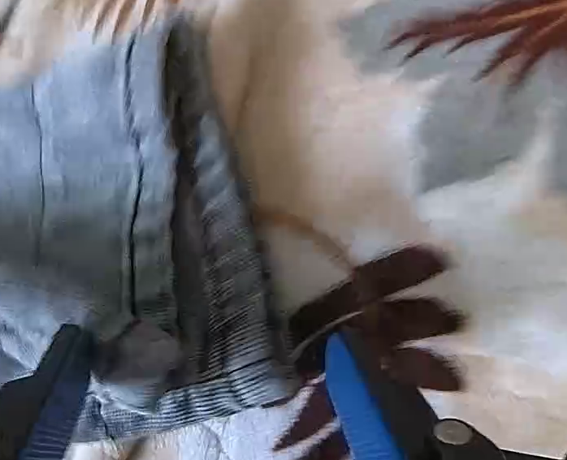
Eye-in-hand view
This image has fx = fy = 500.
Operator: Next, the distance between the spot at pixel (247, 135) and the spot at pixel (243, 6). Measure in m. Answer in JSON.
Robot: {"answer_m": 0.075}
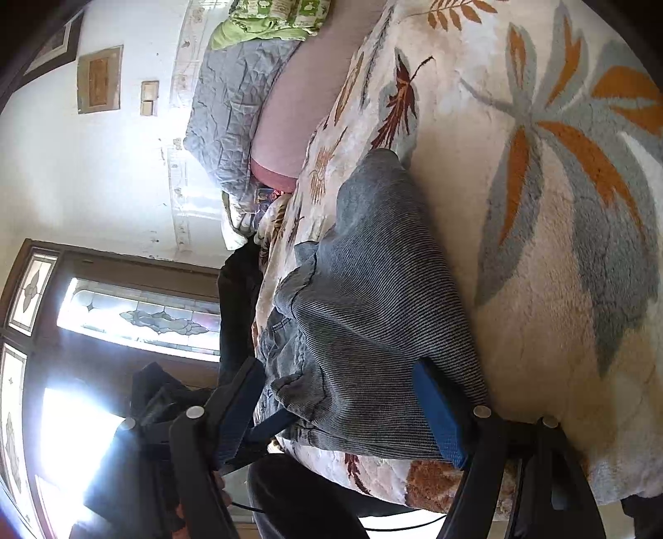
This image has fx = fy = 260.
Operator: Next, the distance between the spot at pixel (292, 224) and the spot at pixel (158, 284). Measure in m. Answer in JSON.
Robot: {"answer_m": 1.217}
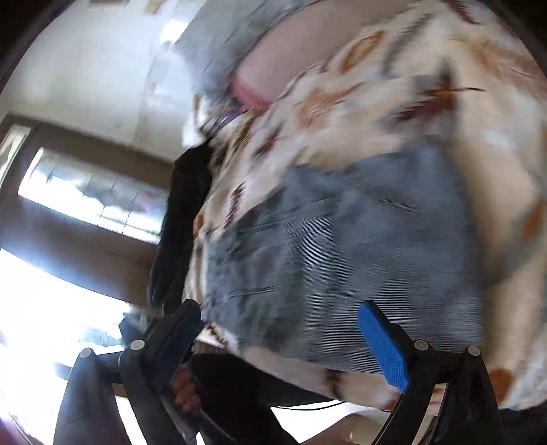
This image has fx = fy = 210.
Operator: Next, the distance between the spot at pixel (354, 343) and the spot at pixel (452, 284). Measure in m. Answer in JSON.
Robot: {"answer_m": 0.087}
